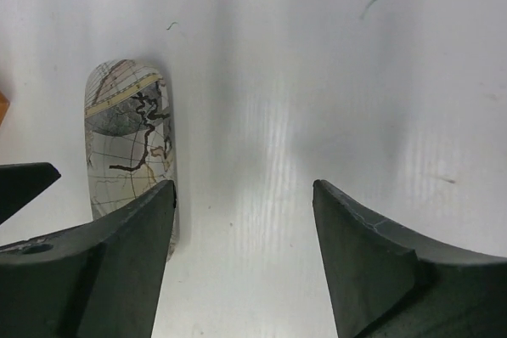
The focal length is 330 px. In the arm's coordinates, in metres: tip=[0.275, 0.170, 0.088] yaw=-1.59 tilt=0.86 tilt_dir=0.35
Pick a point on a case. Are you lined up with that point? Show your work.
Case: at (129, 135)
Where the gripper would land if it went straight down: (288, 163)
Offset right in the picture ~ -0.099 m
Offset up in the picture ~ 0.017 m
Picture right, in the arm's axes = (cos(yaw), sin(yaw)) = (cos(-1.59), sin(-1.59)) = (-0.019, -1.000)
Picture up, in the arm's axes = (-sin(yaw), cos(yaw)) = (1.000, -0.019)
Move = offset right * picture right + offset up * picture up = -0.099 * (-0.019, -1.000) + 0.017 * (1.000, -0.019) = (0.019, 0.099) m
New position = tip + move = (0.275, 0.170) + (0.019, 0.099) = (0.294, 0.269) m
Distance to move = sqrt(0.019**2 + 0.099**2) = 0.101 m
Lined up (within 0.02 m)? 0.101 >= 0.02, so no
